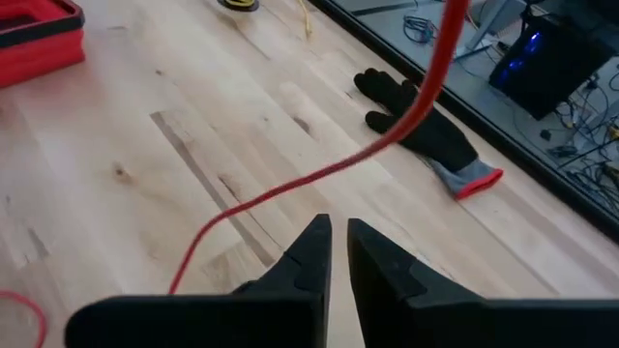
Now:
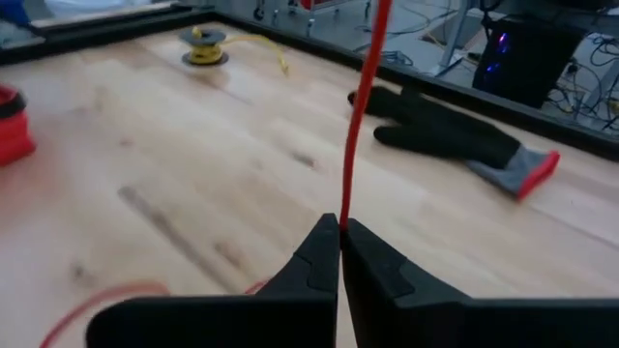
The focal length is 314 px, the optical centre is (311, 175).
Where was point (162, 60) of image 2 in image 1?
out of view
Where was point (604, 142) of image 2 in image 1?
[544, 171]
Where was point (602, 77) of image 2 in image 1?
[612, 103]
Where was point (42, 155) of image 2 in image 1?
[89, 66]
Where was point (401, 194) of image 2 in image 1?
[370, 173]
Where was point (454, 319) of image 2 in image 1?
on the gripper
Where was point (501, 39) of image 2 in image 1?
[533, 37]
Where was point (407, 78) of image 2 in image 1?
[412, 70]
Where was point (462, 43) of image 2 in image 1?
[496, 30]
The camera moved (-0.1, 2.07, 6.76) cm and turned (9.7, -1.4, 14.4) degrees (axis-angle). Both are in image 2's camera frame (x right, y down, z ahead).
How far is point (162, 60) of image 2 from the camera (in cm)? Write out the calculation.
In image 1: out of view, so can't triangulate
Depth ≈ 45.4 cm
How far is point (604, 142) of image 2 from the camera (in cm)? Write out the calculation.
In image 1: (544, 171)
Lens distortion: small
Corrected for the turn = (544, 171) rotated by (-9.7, 1.4, -14.4) degrees = (553, 164)
Parallax in x = 553 - 604 = -51 px
Pixels from centre = 553 - 311 = 242 px
Depth = (focal length * move right - pixels from centre * move ahead) / parallax = (314 * (-0.1) - 242 * 6.76) / (-51) = (-31.4 - 1635.92) / (-51) = -1667.32 / (-51) = 32.7 cm
